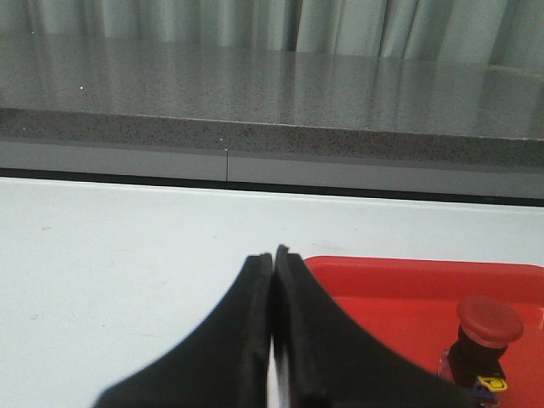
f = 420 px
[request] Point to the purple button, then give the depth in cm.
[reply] not in the image
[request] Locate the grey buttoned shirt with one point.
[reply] not in this picture
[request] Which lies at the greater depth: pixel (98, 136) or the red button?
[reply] pixel (98, 136)
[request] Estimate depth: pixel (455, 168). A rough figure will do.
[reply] 55 cm
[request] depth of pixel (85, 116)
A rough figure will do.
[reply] 52 cm
